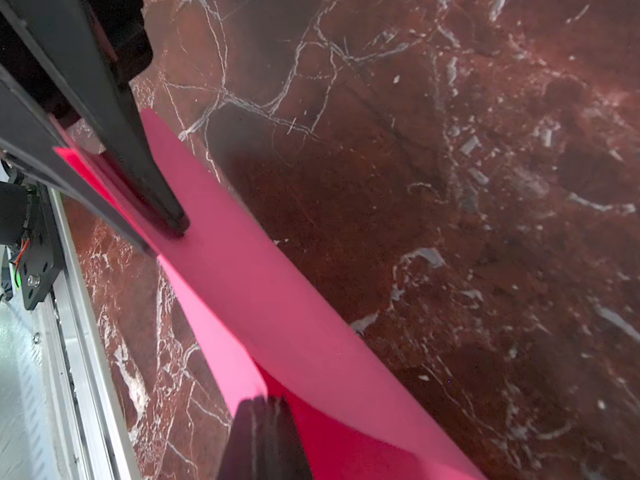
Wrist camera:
Is distance camera to the spot at (x=478, y=18) smaller than 10 cm? (Y/N) -> N.
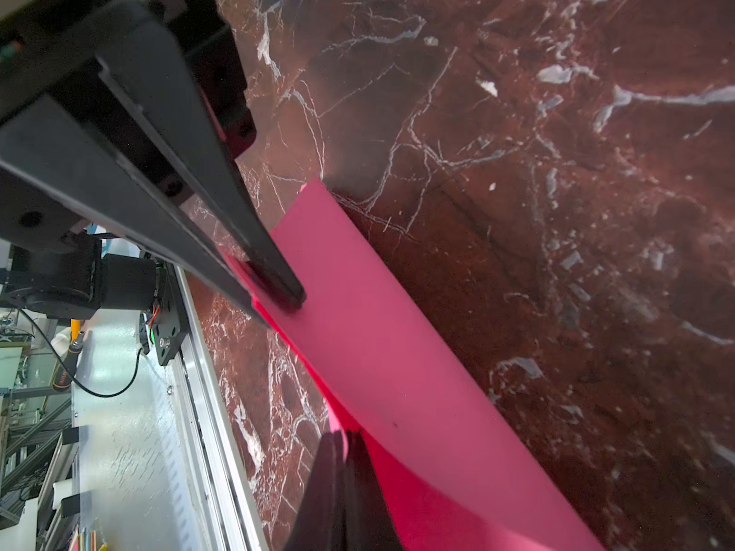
Is distance camera to the spot at (x=616, y=479) smaller than 20 cm? (Y/N) -> Y.
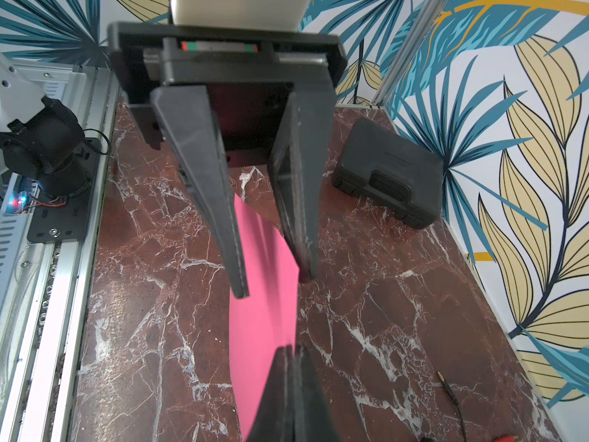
Is distance camera to the spot at (x=179, y=50) smaller than 20 cm? (Y/N) -> Y.
